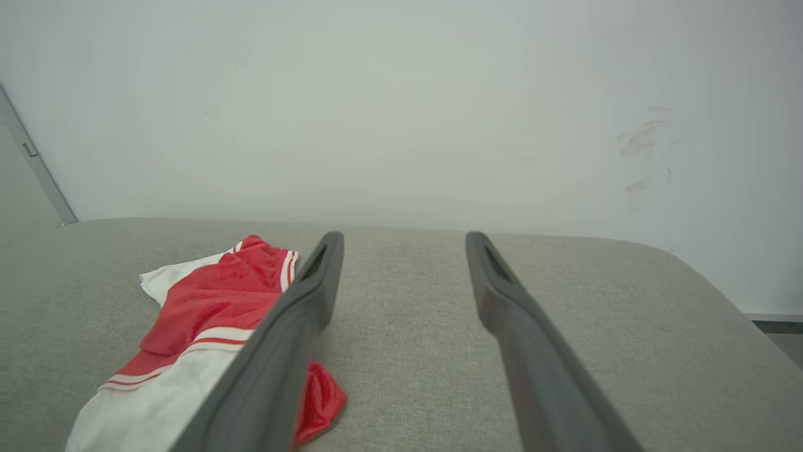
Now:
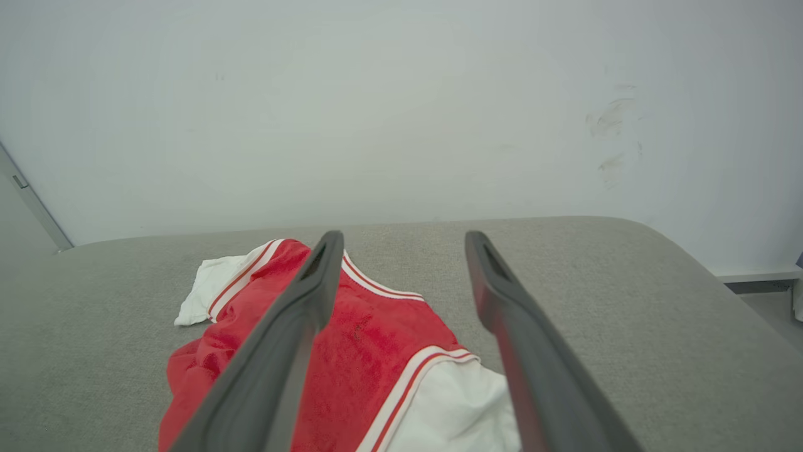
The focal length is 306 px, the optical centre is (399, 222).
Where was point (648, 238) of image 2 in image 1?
[677, 269]
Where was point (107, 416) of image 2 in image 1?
hidden
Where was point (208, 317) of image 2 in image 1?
hidden
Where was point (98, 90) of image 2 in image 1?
[118, 64]
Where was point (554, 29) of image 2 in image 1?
[594, 42]
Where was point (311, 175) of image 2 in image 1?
[327, 171]
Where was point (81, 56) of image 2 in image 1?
[104, 28]
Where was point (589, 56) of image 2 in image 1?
[627, 74]
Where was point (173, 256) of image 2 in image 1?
[179, 242]
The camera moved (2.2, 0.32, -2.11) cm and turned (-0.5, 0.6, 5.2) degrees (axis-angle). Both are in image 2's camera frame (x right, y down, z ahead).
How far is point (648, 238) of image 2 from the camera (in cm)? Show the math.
Same point in image 1: (677, 269)
Lens distortion: too large to triangulate
Estimated depth ≈ 42.6 cm
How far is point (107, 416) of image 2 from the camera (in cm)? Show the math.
Same point in image 1: hidden, so can't triangulate
Estimated depth ≈ 25.3 cm
